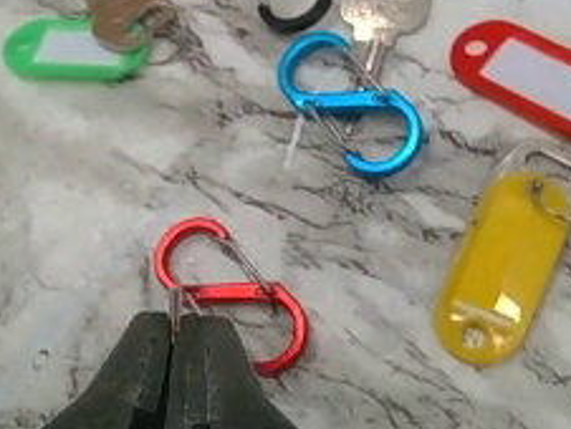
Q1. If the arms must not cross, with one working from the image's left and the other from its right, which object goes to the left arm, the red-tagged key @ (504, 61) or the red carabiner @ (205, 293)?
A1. The red carabiner

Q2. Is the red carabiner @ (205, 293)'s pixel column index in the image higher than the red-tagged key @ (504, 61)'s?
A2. No

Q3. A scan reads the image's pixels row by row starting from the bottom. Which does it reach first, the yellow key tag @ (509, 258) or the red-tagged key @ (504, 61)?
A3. The yellow key tag

